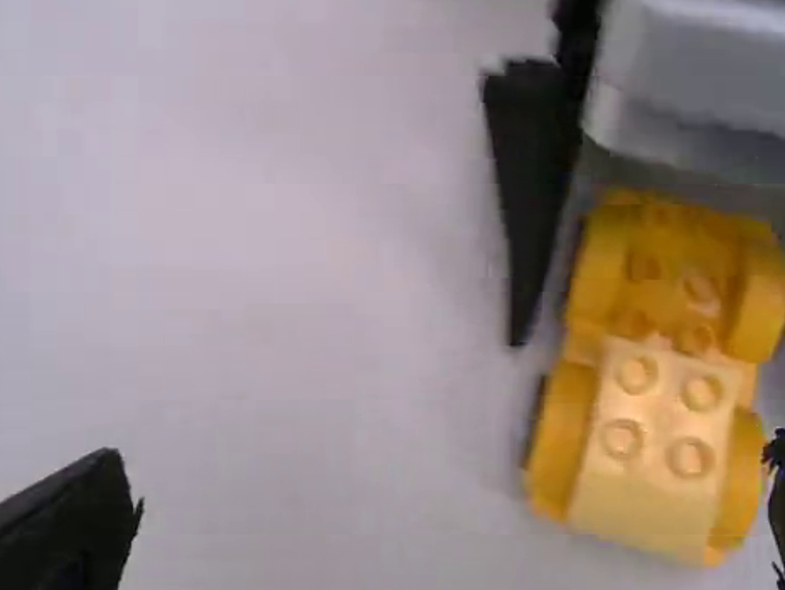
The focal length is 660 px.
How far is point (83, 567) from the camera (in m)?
0.083
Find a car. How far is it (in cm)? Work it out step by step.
Position in the image: (671, 263)
Opposite edges: (622, 544), (711, 210)
Apparent size = √((711 − 622)² + (544 − 210)²) = 346 px
Real size ≈ 9.5 cm
Distance = focal length × real size / apparent size = 660 × 9.5 / 346 = 18.1 cm
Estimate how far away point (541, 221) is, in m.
0.175
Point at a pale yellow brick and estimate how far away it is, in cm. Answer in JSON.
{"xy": [657, 427], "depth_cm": 15.8}
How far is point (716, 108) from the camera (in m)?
0.104
